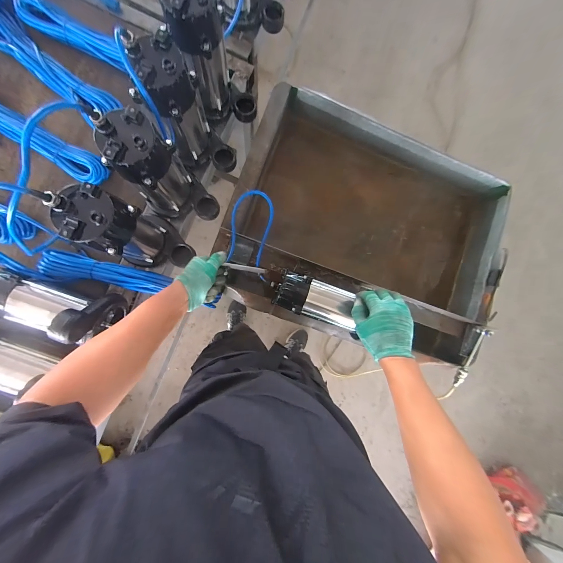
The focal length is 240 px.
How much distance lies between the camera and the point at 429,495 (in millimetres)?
308

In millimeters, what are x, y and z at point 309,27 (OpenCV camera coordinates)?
(156, -1428, 1352)

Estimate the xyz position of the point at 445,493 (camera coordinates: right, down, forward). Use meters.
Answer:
(0.203, 0.263, 0.298)

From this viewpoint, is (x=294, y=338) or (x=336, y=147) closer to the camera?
(x=336, y=147)

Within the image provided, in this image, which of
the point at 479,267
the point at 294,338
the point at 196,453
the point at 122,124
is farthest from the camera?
the point at 294,338

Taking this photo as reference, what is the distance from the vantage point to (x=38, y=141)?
19.36 inches

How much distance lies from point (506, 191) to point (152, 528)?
1012 mm

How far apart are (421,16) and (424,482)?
2188 mm

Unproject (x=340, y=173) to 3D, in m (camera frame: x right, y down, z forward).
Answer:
(0.188, -0.344, 0.766)

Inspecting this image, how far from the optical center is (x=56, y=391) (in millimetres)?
295

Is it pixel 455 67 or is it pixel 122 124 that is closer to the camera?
pixel 122 124

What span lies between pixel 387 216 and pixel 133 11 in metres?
0.879

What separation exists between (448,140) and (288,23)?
114.1cm

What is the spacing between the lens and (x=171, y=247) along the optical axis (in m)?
0.555

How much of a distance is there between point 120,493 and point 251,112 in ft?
2.335

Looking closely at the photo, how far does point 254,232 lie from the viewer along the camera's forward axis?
72.6 cm

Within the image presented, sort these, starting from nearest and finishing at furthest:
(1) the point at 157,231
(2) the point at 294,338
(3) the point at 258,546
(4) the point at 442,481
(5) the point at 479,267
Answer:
1. (3) the point at 258,546
2. (4) the point at 442,481
3. (1) the point at 157,231
4. (5) the point at 479,267
5. (2) the point at 294,338

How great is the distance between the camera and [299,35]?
1.344m

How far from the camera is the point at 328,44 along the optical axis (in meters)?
1.427

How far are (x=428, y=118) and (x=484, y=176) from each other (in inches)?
44.79

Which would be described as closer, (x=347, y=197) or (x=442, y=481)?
(x=442, y=481)

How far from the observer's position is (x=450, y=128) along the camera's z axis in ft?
4.851

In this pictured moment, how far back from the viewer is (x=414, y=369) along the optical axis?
1.322 feet
